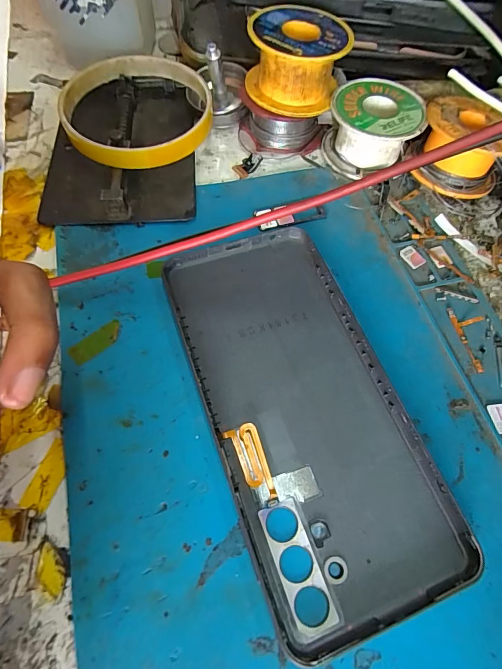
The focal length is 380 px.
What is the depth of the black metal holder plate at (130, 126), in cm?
21.5
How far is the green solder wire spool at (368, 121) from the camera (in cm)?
21.8
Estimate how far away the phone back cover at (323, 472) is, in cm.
15.6
